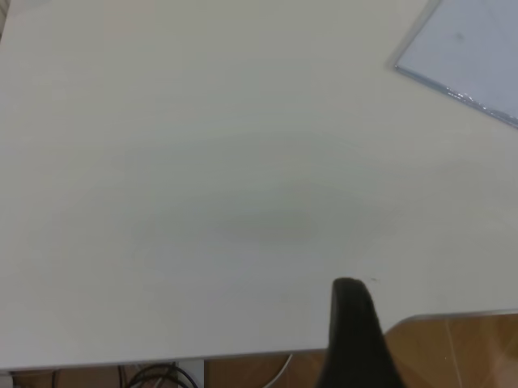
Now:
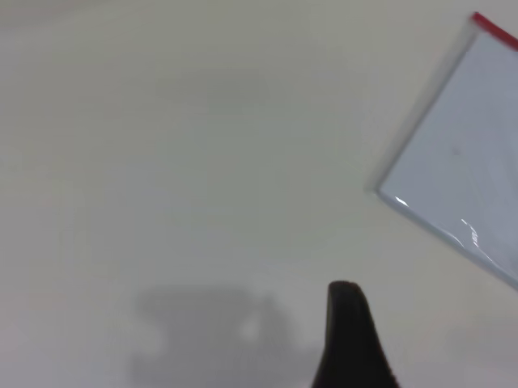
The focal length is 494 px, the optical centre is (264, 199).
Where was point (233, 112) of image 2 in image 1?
[264, 18]
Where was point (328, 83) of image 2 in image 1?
out of view
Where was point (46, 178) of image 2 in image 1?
[120, 67]
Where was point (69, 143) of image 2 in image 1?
[137, 44]
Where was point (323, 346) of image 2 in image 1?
on the gripper
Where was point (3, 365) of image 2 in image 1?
[85, 193]
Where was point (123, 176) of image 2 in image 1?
[179, 64]
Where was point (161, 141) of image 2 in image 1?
[208, 40]
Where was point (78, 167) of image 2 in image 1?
[144, 59]
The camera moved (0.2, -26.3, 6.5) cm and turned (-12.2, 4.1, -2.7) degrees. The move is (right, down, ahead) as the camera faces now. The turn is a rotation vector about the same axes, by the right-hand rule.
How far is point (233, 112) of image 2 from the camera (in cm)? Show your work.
In image 1: (264, 18)
Lens distortion: small
With the camera's turn undone = (264, 18) rotated by (12.2, -4.1, 2.7) degrees = (239, -115)
Shift in y = -115 - 112 = -227 px
Pixels from centre = -115 - 199 = -314 px
Depth = (focal length × move down - pixels from centre × move ahead) / shift = (494 × (-26.3) - (-314) × 6.5) / (-227) = (-12992.2 - (-2041)) / (-227) = -10951.2 / (-227) = 48.2 cm
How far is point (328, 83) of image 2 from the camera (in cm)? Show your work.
In image 1: out of view, so can't triangulate
Estimated depth ≈ 50.1 cm
